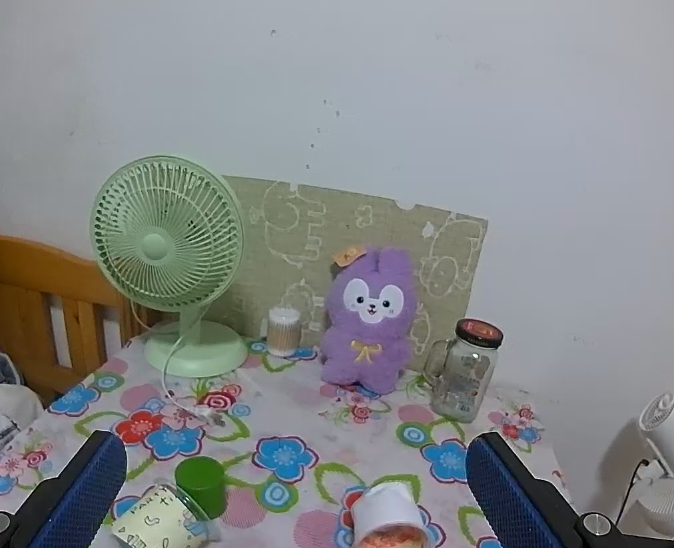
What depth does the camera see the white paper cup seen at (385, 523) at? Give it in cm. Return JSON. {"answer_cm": 29.8}
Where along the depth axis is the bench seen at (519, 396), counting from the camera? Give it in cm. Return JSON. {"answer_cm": 66.4}
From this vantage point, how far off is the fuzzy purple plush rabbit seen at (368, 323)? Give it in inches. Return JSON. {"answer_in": 23.6}
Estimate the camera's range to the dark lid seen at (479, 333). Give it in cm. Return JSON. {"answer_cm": 54.5}
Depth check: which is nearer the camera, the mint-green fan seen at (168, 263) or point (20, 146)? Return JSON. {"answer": "mint-green fan seen at (168, 263)"}
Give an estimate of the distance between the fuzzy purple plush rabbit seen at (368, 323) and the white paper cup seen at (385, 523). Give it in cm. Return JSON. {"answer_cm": 33.0}
